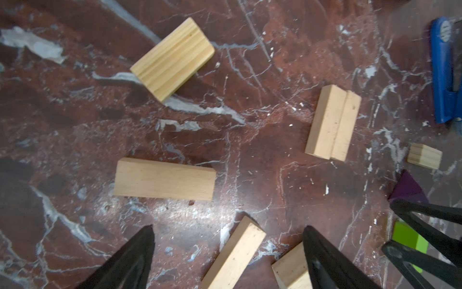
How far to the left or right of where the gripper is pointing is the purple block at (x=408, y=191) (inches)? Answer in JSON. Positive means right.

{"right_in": 10.5}

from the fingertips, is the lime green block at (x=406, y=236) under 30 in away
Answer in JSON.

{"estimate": true}

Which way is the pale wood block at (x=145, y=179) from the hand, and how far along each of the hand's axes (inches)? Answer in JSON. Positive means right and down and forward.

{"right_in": -2.5, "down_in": -0.3, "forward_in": 1.6}

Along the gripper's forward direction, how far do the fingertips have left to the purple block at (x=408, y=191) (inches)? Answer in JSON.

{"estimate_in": 4.8}

